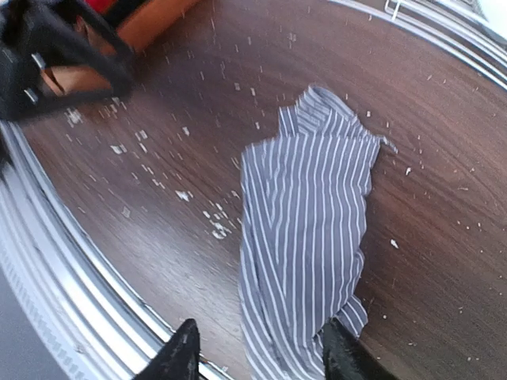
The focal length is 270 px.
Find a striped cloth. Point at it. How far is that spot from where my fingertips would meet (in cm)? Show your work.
Where the fingertips would meet: pixel (261, 332), depth ≈ 9.2 cm
Striped cloth: pixel (306, 182), depth ≈ 20.4 cm
Ahead = object depth - fingertip depth = 20.4 - 9.2 = 11.2 cm
Right of the fingertips ≈ 3.7 cm
Down from the fingertips ≈ -5.9 cm
Total distance = sqrt(ahead^2 + right^2 + down^2) = sqrt(11.2^2 + 3.7^2 + (-5.9)^2) = 13.2 cm
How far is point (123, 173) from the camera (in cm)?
26.0
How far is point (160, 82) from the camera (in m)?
0.285
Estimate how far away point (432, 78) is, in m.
0.242
